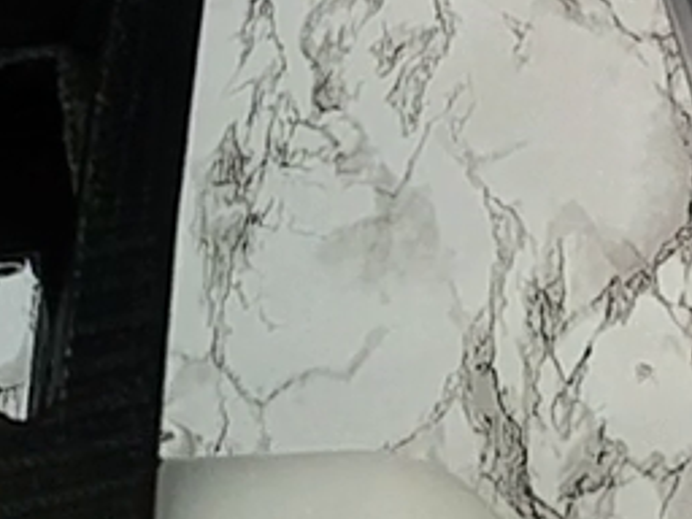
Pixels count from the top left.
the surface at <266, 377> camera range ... 0.352 meters.
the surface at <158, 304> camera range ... 0.085 meters.
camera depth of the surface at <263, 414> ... 0.343 meters.
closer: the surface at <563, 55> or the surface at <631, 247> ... The surface at <631, 247>.
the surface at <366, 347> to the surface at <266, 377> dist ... 0.042 meters.
